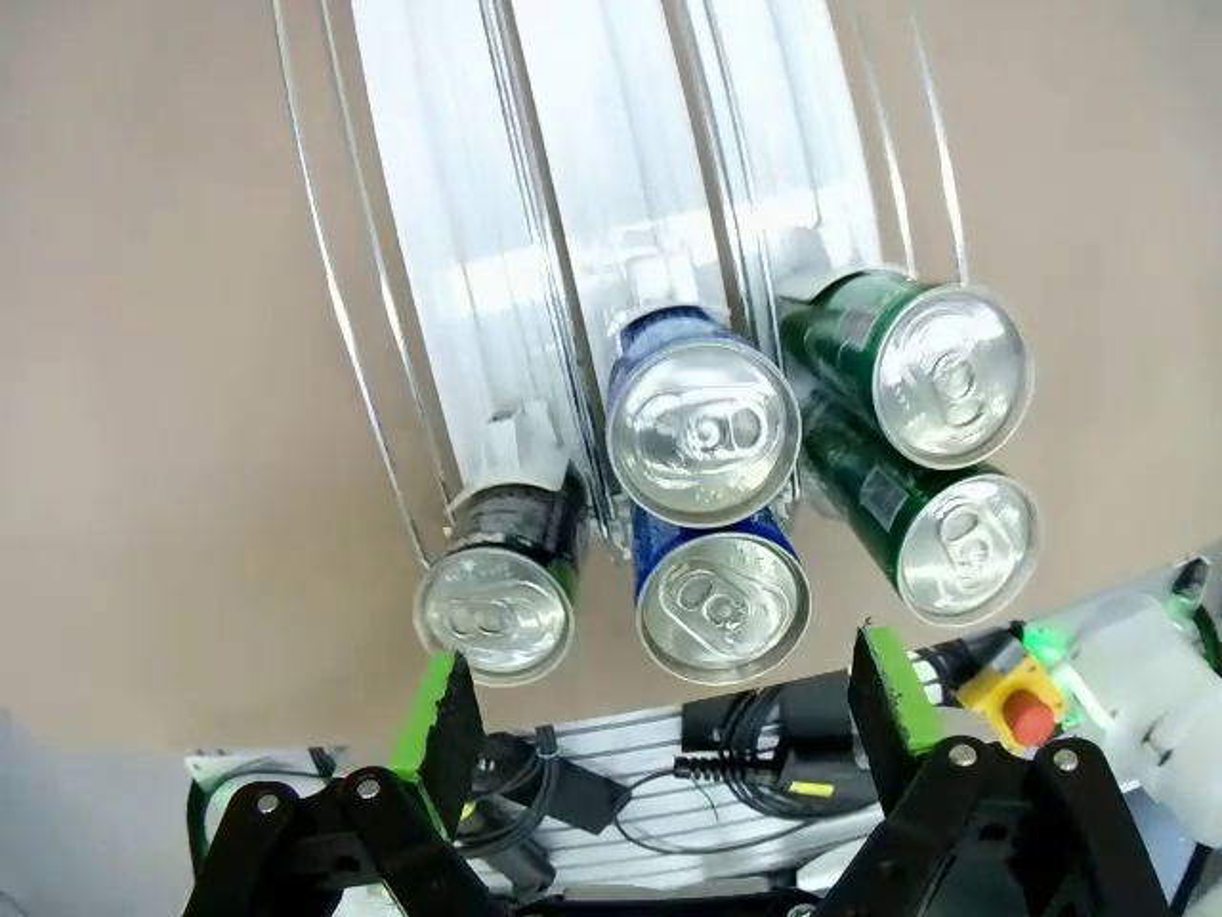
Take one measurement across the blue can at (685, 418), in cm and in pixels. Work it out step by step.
Real size ≈ 5.0 cm
Edges: (608, 418), (799, 418)
Size in pixels = 799 - 608 = 191 px
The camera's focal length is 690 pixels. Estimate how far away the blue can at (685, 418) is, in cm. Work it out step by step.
Distance from the camera = focal length × real size / size in pixels = 690 × 5.0 / 191 = 18.1 cm
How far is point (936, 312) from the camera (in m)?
0.170
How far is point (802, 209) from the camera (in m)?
0.287
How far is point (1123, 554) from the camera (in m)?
0.350
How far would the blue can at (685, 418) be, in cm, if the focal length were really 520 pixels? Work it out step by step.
Distance from the camera = focal length × real size / size in pixels = 520 × 5.0 / 191 = 13.6 cm
